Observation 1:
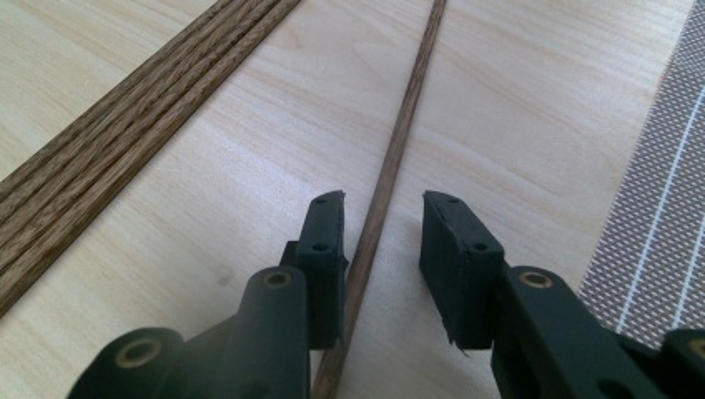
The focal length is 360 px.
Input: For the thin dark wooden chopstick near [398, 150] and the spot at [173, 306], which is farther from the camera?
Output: the thin dark wooden chopstick near [398, 150]
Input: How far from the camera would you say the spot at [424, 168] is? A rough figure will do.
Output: ~12 centimetres
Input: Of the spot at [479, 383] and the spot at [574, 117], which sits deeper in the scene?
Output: the spot at [574, 117]
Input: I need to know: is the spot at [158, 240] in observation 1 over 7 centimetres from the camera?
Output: yes
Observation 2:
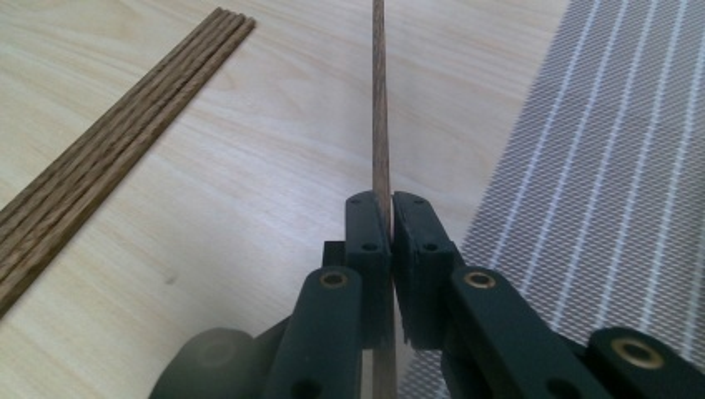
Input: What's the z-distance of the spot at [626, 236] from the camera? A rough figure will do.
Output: ~13 centimetres
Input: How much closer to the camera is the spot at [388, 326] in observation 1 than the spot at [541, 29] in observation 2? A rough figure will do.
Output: 8 centimetres
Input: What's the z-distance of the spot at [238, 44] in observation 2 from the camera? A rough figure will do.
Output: ~19 centimetres
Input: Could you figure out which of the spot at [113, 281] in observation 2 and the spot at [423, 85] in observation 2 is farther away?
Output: the spot at [423, 85] in observation 2
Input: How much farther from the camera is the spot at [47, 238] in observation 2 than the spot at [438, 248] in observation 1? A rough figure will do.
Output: 6 centimetres
